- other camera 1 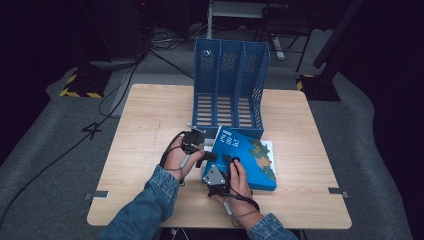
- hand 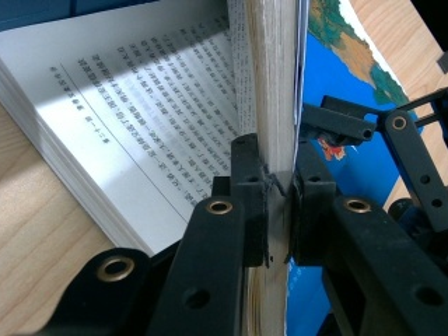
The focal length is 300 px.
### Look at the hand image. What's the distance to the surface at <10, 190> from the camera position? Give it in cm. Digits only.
13.6

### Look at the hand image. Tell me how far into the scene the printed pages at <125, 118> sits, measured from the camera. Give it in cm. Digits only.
14.5

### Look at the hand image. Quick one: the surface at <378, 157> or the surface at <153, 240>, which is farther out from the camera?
surface at <378, 157>

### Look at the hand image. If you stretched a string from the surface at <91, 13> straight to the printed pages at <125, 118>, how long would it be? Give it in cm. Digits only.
5.4

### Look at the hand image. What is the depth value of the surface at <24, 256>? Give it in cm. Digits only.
13.2

